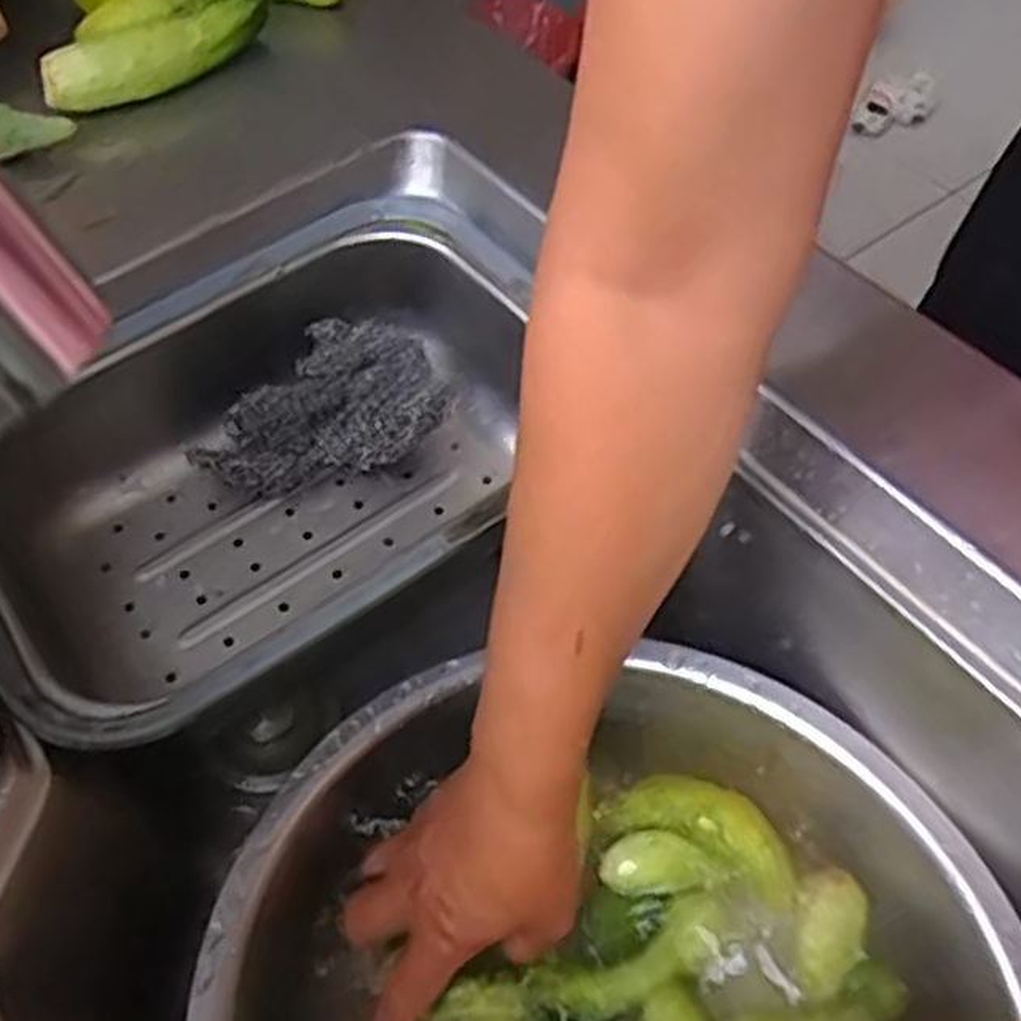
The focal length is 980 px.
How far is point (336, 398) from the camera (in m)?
0.543
